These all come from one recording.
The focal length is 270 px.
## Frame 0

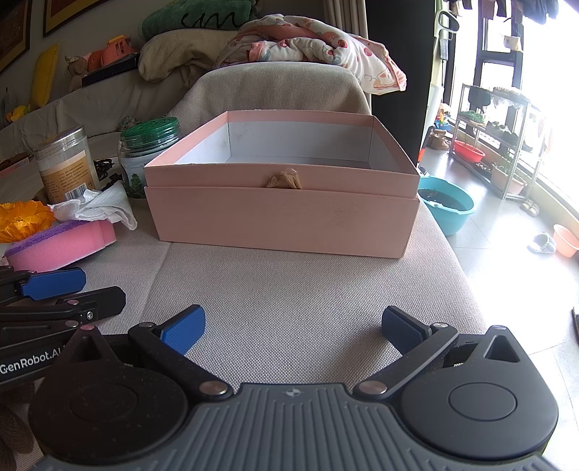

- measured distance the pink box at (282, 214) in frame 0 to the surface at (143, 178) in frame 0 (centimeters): 15.5
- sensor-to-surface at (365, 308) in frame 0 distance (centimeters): 16.1
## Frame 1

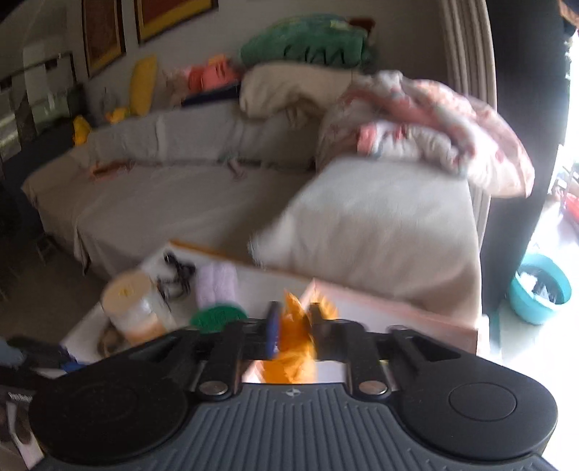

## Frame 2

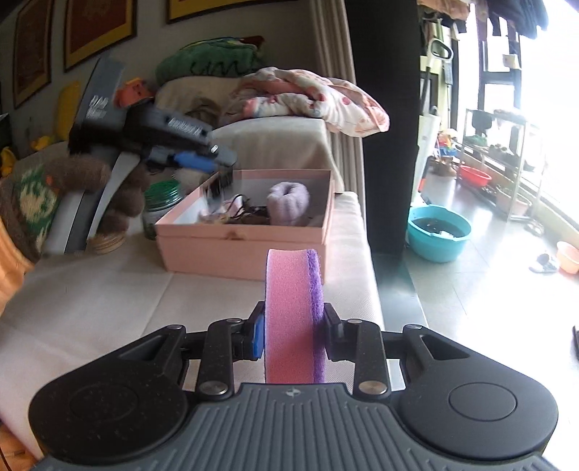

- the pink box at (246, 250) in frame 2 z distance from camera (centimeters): 28.1
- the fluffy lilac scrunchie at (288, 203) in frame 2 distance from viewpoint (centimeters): 32.3
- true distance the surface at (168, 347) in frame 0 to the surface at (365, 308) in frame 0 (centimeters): 12.2
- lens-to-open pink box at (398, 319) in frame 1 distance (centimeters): 26.5
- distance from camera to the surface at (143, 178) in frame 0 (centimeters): 23.0
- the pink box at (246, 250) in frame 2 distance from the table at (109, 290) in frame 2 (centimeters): 20.1
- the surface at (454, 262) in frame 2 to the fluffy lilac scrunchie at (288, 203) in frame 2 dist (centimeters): 123.4
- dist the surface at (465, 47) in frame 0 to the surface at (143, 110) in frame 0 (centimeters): 326.7
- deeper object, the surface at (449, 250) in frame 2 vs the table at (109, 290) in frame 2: surface at (449, 250) in frame 2
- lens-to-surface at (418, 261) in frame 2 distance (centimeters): 124.2
